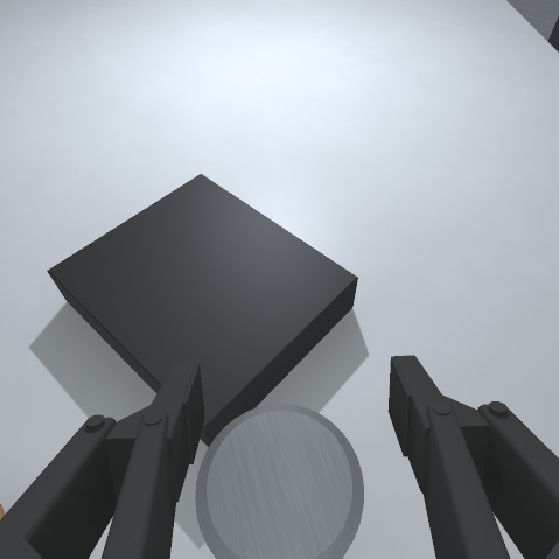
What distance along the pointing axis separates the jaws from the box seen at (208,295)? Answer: ~148 mm.
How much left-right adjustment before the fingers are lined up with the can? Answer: Left: 6 mm.
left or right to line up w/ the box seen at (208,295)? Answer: Left.
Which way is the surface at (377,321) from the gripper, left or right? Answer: Right.
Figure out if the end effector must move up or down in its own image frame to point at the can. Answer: Down.
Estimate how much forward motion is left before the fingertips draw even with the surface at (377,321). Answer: ~169 mm.
